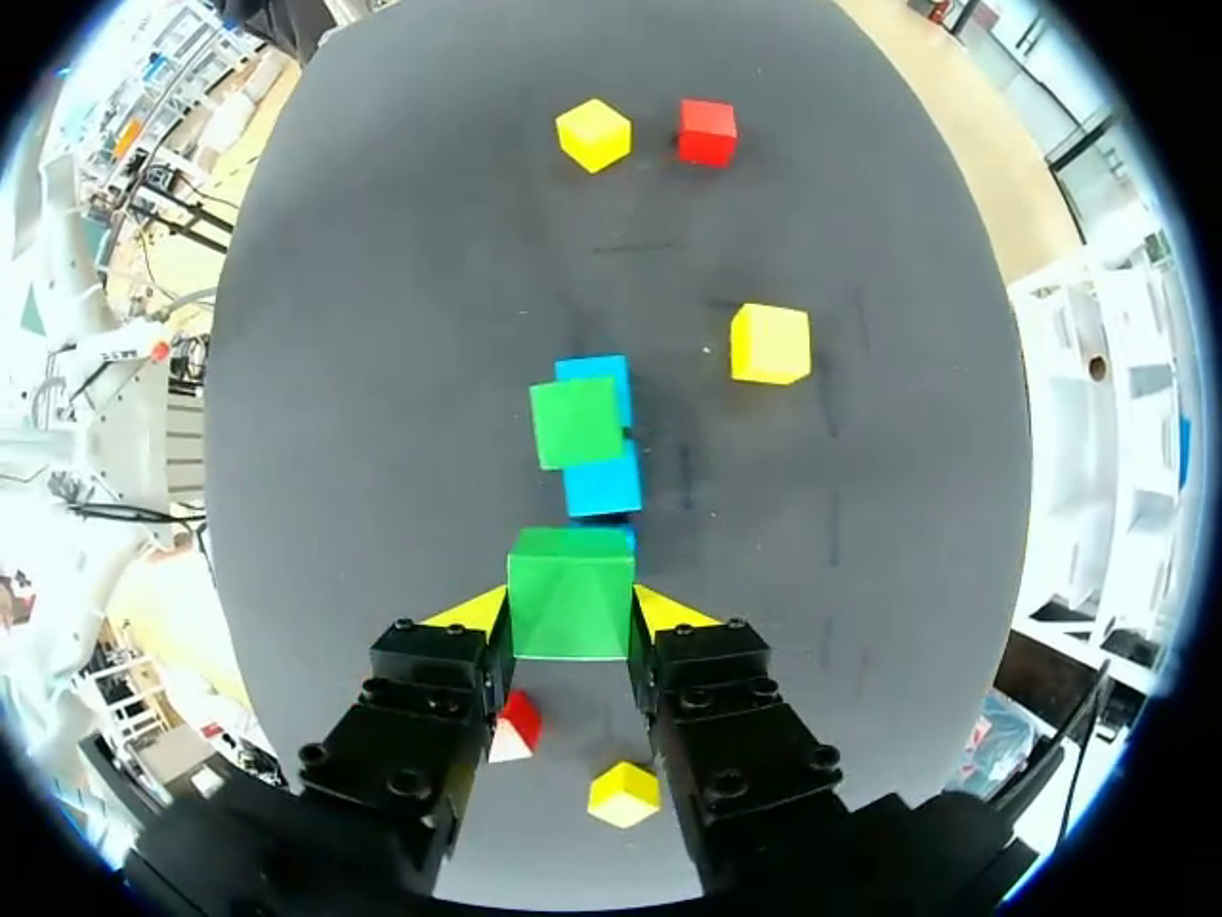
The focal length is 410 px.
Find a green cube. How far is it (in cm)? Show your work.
Location: (569, 574)
Opposite edges: (508, 594), (631, 594)
Span in the image = 631 - 508 = 123 px
Physical span ≈ 2.9 cm
Depth = focal length · physical span / span in the image = 410 · 2.9 / 123 = 9.7 cm
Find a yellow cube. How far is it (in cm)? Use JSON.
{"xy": [596, 134], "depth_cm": 17.1}
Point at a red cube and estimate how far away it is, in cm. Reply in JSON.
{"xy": [707, 123], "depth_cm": 16.5}
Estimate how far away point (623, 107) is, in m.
0.200
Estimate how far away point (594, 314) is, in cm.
19.9
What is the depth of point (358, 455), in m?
0.213
